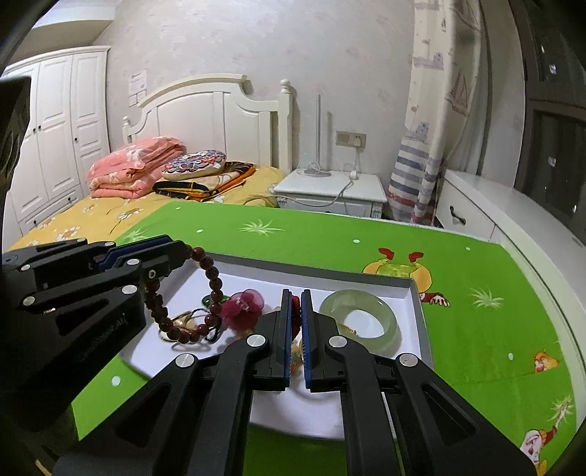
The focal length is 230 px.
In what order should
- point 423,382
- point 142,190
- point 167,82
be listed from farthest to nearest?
point 167,82, point 142,190, point 423,382

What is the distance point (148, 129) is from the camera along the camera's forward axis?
1.411 meters

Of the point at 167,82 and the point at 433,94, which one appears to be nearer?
the point at 433,94

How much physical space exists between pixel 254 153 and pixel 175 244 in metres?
1.363

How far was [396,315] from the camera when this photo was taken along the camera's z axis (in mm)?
224

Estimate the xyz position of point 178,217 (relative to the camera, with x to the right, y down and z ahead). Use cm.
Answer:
(-25.1, -5.3, 44.1)

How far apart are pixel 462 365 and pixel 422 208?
30.15 inches

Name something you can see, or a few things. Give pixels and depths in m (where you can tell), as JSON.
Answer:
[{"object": "pale green jade bangle", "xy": [361, 322]}, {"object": "shallow white-lined grey box", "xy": [411, 293], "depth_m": 0.224}, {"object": "dark red bead bracelet", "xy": [214, 278]}]

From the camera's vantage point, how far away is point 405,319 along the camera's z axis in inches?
8.49

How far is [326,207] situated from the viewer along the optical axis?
101.3cm

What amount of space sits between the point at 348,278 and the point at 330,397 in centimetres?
13.2

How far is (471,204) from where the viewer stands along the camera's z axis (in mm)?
502

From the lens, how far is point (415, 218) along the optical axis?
32.65 inches

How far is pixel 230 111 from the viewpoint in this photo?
1.236 metres

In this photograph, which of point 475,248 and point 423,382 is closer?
point 423,382

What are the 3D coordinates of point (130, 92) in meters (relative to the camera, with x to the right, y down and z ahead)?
(-1.493, -1.365, 1.297)

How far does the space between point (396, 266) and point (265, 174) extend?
1.072 meters

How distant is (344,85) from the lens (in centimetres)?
104.2
